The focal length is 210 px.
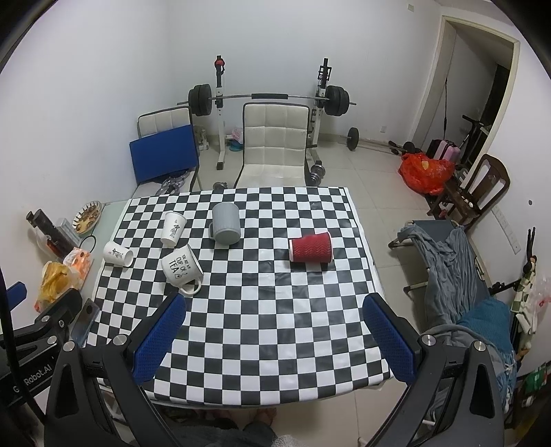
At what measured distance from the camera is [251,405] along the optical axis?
1.211 ft

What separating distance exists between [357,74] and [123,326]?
2.764 metres

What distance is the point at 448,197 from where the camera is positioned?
1743mm

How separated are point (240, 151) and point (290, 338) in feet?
7.106

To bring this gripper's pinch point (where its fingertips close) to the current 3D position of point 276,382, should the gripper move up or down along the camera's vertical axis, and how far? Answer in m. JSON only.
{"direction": "down", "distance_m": 0.312}

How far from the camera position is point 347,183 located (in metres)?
1.998

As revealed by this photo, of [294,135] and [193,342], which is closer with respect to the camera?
[193,342]

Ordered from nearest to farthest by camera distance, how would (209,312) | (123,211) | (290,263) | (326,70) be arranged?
(209,312) < (290,263) < (123,211) < (326,70)

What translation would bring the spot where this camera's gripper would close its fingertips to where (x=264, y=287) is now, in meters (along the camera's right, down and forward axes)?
(-0.026, 0.108, 0.426)

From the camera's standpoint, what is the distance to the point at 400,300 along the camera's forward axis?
1270mm

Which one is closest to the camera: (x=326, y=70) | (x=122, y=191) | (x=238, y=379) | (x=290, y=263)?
(x=238, y=379)

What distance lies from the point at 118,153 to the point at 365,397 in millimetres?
2071

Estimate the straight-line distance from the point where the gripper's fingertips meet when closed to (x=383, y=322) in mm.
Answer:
67

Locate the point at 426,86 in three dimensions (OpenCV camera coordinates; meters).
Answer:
(1.973, -1.910, 1.720)

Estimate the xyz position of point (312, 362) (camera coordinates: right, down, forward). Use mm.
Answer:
(92, 311, 437)

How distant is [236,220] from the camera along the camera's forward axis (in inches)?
23.88

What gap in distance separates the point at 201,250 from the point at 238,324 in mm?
250

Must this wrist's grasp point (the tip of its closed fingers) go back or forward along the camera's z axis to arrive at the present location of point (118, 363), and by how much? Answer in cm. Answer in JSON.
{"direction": "back", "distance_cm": 7.8}

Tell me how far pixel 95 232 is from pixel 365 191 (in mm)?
2130

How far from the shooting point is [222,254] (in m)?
0.610

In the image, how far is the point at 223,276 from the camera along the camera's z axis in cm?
56.9

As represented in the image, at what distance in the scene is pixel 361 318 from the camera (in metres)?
0.507

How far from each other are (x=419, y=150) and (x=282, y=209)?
9.045 feet

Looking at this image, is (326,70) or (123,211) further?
(326,70)

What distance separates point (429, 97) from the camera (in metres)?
1.788

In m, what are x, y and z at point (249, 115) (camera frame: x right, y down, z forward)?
(-0.147, -0.713, 1.141)
